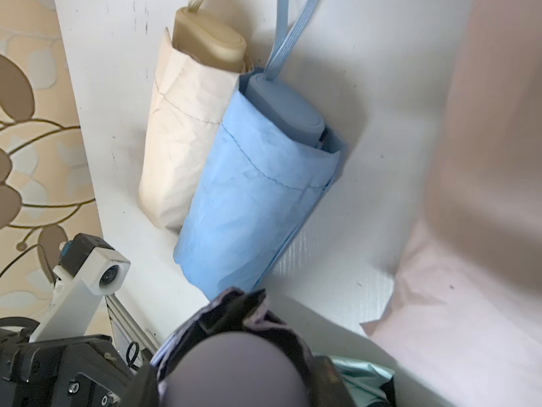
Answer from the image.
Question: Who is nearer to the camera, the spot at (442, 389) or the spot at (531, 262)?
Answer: the spot at (531, 262)

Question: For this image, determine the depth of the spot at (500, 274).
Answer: 107 millimeters

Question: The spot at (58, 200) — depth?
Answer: 603 millimeters

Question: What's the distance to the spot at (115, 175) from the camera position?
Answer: 469 millimeters

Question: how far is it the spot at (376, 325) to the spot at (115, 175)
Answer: 432 millimeters

